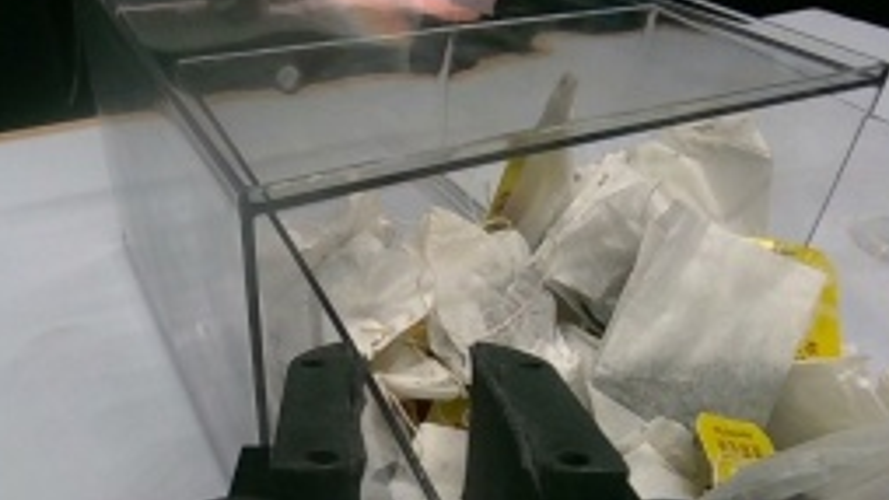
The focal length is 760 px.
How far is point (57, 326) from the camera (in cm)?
28.0
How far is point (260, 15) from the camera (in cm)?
28.5
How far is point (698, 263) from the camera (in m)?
0.175
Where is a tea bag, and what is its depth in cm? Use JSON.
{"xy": [712, 316], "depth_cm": 17.5}
